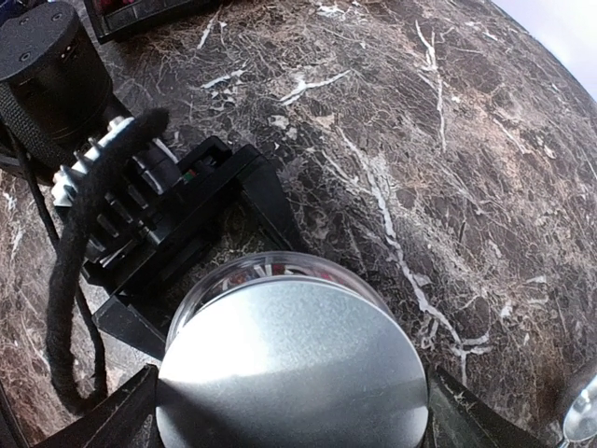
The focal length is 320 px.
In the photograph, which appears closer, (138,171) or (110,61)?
(138,171)

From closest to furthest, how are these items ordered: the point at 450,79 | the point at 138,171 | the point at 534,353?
the point at 138,171
the point at 534,353
the point at 450,79

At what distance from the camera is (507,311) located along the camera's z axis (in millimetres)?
192

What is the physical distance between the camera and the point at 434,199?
21.8 cm

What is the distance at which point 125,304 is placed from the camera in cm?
13.5

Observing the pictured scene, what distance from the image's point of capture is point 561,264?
0.200 meters

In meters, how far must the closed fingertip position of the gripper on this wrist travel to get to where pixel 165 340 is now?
0.075

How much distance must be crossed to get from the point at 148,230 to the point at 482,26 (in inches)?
16.05

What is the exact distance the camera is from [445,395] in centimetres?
7.4

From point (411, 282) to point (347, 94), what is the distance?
0.156 metres

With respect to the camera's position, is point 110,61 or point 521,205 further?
point 110,61

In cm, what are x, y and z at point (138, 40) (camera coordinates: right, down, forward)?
(-16.2, -19.7, 27.8)

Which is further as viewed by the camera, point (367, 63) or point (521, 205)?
point (367, 63)

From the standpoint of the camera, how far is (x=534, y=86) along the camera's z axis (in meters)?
0.257

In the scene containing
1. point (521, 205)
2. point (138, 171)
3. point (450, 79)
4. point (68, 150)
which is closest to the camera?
point (138, 171)

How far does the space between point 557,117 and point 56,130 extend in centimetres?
42.8

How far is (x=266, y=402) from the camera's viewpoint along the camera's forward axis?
0.082 metres

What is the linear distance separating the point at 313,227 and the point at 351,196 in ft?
0.114

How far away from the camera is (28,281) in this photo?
0.662 feet

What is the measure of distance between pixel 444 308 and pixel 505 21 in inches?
14.96

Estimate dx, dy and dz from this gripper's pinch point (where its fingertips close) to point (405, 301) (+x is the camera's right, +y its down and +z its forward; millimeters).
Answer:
(76, -2, 104)

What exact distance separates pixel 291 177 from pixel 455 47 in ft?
0.772

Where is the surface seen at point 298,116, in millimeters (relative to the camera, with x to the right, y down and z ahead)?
(7, -84, 240)

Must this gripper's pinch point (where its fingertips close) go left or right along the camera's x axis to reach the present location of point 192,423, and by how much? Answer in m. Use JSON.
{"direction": "left", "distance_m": 0.030}

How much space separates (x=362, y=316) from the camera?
8.8 centimetres

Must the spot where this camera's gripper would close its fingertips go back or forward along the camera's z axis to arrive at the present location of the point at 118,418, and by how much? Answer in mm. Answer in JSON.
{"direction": "back", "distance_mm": 30}

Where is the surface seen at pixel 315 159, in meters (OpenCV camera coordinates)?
(0.019, -0.047, 0.229)
